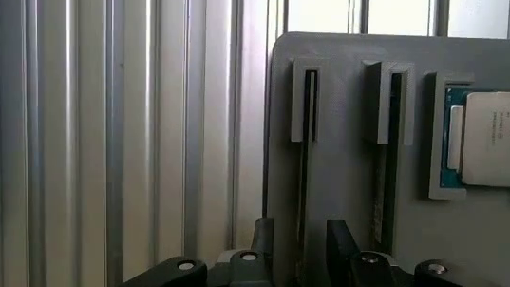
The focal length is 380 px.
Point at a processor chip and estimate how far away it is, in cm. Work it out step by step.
Position in the image: (504, 122)
Endpoints: (502, 186), (507, 93)
Apparent span = sqrt((507 - 502)^2 + (186 - 93)^2) = 93 px
Actual span: about 4.2 cm
Distance = focal length * actual span / apparent span = 380 * 4.2 / 93 = 17.2 cm
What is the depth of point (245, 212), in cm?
18.7
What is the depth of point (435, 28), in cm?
18.4
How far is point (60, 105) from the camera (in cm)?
18.6
